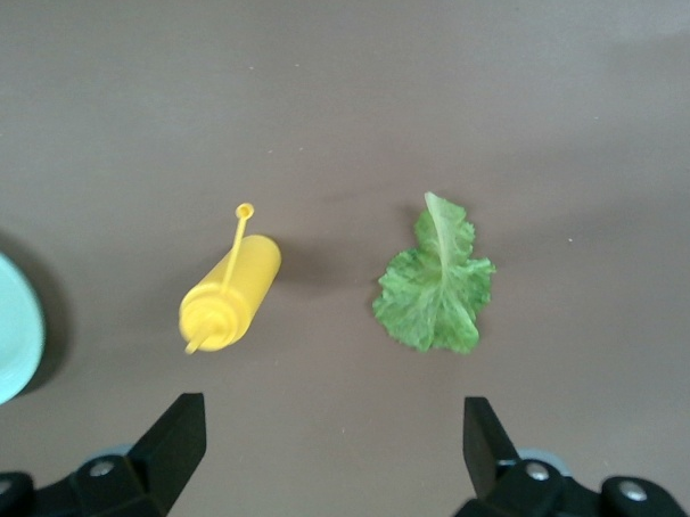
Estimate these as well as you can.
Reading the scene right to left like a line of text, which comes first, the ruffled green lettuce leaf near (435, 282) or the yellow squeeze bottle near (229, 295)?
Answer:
the ruffled green lettuce leaf
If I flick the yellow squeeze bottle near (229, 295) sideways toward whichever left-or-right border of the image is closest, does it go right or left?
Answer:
left
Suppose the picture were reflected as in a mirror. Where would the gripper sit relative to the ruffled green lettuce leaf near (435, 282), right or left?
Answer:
right
